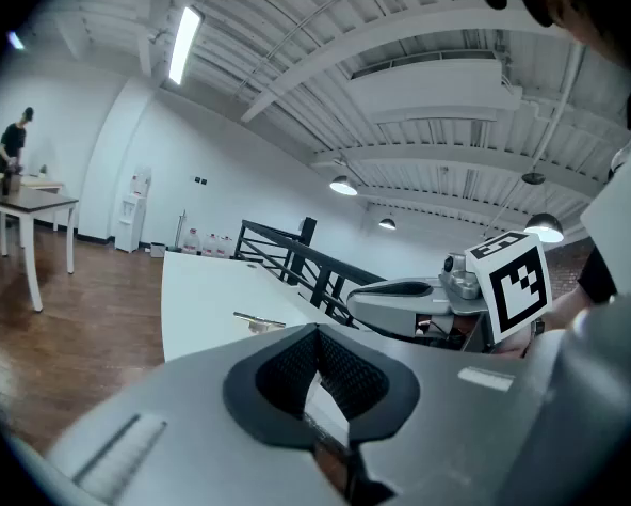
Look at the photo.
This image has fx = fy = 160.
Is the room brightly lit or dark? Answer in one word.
Bright
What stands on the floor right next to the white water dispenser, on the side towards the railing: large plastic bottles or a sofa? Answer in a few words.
Large plastic bottles
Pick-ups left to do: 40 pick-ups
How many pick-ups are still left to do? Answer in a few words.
40 pick-ups
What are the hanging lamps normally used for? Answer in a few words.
Lighting the room
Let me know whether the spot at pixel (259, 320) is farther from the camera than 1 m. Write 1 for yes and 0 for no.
0
